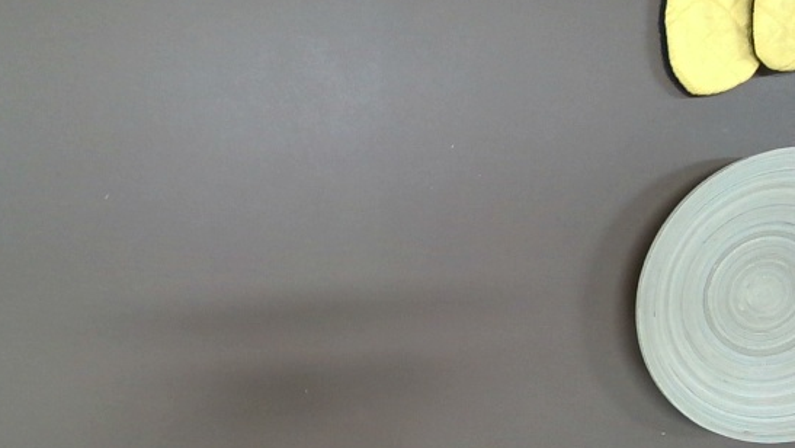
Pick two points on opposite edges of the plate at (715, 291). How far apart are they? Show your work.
True size ~ 26.7 cm
Opposite edges: (715, 175), (715, 431)
Size in the image = 431 - 175 = 256 px
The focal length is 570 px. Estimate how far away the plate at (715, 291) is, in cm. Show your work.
Distance = focal length * true size / size in the image = 570 * 26.7 / 256 = 59.4 cm
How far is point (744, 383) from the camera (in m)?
0.584
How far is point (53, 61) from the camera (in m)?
0.529
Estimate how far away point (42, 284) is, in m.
0.564
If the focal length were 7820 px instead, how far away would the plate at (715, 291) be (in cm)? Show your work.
Distance = focal length * true size / size in the image = 7820 * 26.7 / 256 = 815.6 cm
